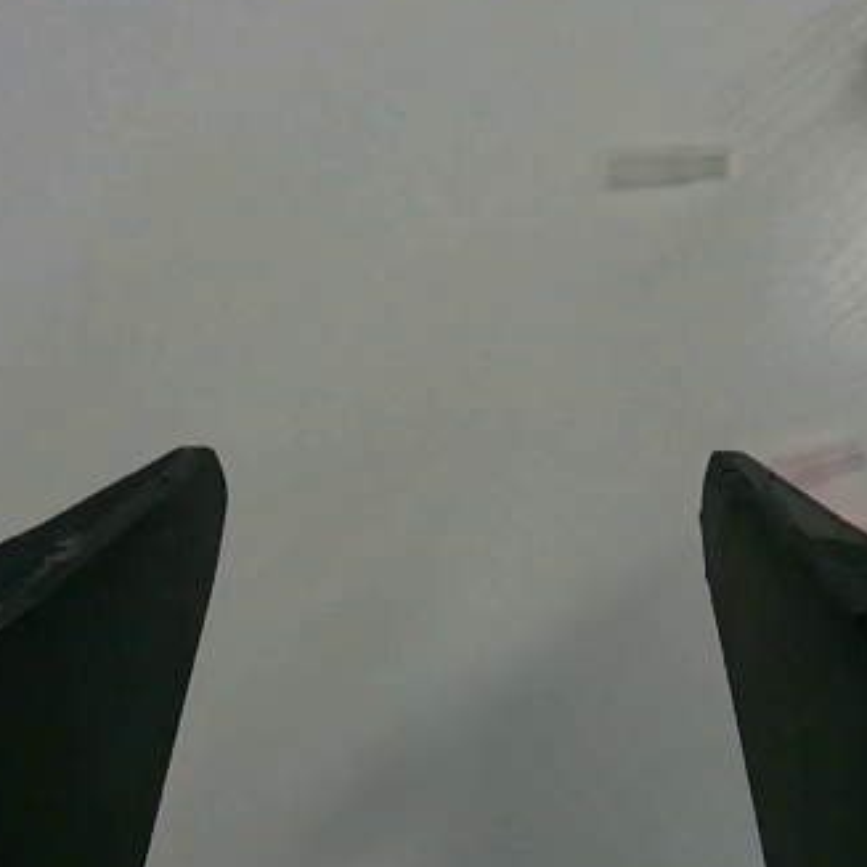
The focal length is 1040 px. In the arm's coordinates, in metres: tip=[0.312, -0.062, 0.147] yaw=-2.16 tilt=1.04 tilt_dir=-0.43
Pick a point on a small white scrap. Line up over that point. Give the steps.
Small white scrap: pixel (640, 165)
Where the gripper would land: (619, 484)
Error right in the picture ≈ 0.009 m
Error up in the picture ≈ 0.089 m
Picture right, in the arm's axes = (cos(yaw), sin(yaw)) = (cos(-2.16), sin(-2.16)) = (-0.556, -0.831)
Picture up, in the arm's axes = (-sin(yaw), cos(yaw)) = (0.831, -0.556)
Move = error right × picture right + error up × picture up = 0.009 × (-0.556, -0.831) + 0.089 × (0.831, -0.556) = (0.069, -0.057) m
Goal = tip + move = (0.312, -0.062) + (0.069, -0.057) = (0.381, -0.119) m
Length of the move = √(0.069² + (-0.057)²) = 0.089 m
Lined up to begin with (within 0.02 m)? 0.089 ≥ 0.02, so no
